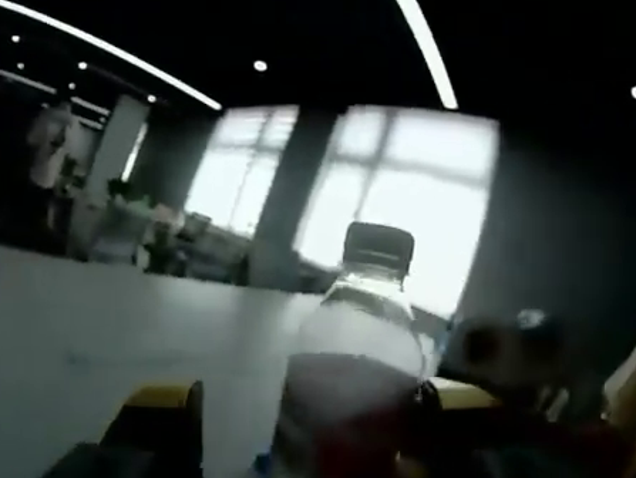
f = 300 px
1. Has the point at column 236, row 255 got more than 100cm of space between it and the camera? (yes/no)
yes
2. Of the two, the point at column 521, row 352 and the bottle located at column 347, row 406, which is closest to the camera?
the bottle located at column 347, row 406
3. Give the depth of the point at column 346, row 134 relative to the camera.
about 306cm
4. Which is farther out, the point at column 162, row 317 or the point at column 377, row 145?
the point at column 377, row 145
5. For this image, determine the depth of the point at column 165, row 177.
about 476cm
6. depth of the point at column 346, row 198
about 287cm
7. Distance from the point at column 236, row 255 to the bottle located at column 347, row 406?
about 275cm
